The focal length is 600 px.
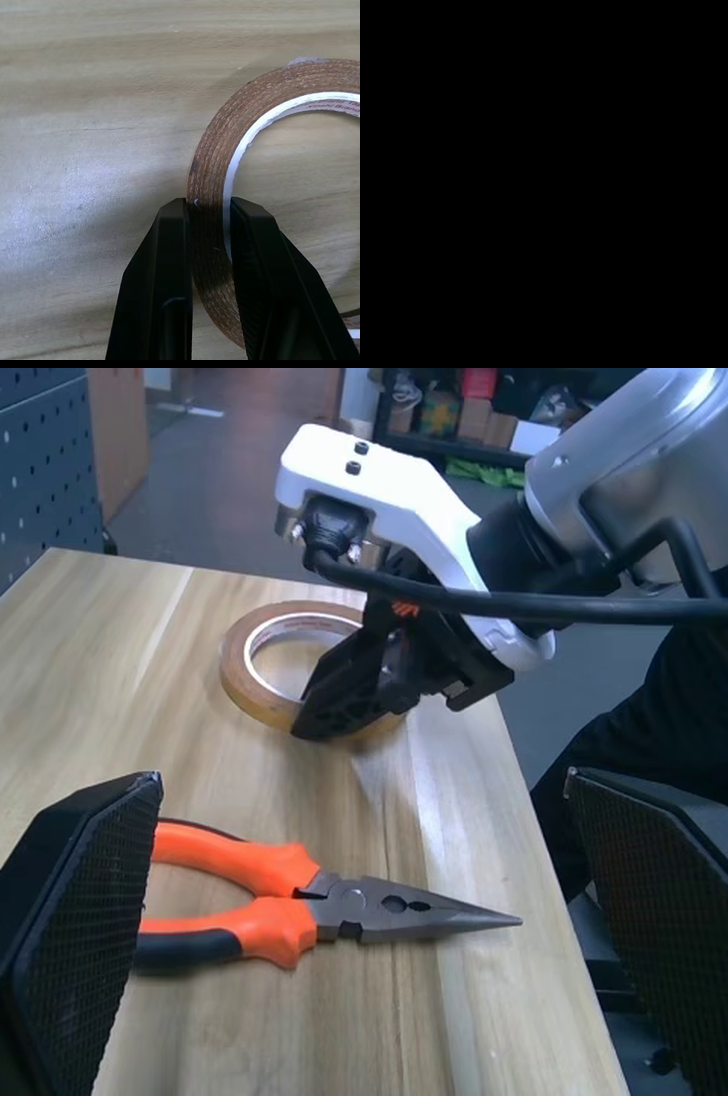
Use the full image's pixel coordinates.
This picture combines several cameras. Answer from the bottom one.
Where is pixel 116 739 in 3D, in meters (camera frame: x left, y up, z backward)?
(0.103, -0.003, -0.244)

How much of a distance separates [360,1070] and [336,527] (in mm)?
158

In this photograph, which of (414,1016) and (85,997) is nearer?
(85,997)

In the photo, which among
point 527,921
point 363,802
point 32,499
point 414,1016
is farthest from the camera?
point 32,499

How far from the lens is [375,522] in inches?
7.41

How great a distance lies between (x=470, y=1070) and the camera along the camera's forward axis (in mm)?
173

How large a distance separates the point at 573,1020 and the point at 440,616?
0.454ft

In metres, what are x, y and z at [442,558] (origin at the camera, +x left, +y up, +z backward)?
(-0.025, 0.055, -0.193)

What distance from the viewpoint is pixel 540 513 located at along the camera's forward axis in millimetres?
194

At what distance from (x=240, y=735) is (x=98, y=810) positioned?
0.183m

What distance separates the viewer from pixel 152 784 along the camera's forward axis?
96 millimetres

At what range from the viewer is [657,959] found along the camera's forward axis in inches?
3.15

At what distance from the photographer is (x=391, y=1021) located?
178 millimetres

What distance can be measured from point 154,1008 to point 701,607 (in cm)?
17.9

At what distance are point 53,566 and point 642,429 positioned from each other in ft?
1.047

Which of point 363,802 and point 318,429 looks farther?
point 363,802

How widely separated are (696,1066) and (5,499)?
1.253 feet

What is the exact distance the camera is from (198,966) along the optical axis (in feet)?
0.580

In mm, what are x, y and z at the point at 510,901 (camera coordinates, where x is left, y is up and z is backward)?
(-53, -62, -221)

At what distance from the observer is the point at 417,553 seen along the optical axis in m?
0.194

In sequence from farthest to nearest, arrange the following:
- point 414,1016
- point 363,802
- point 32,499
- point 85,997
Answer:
1. point 32,499
2. point 363,802
3. point 414,1016
4. point 85,997

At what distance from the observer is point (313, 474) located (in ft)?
0.588

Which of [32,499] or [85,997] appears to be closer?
[85,997]
